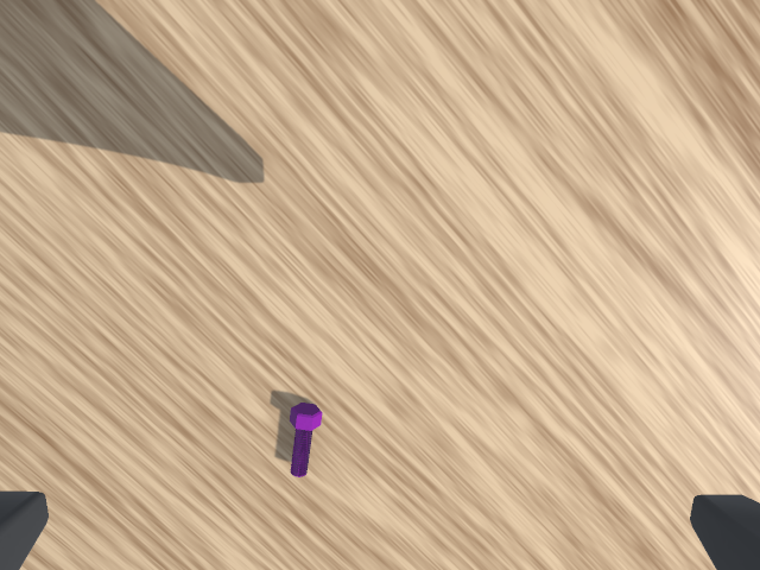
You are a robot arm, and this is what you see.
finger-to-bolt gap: 3.4 inches
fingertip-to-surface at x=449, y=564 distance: 4.6 inches
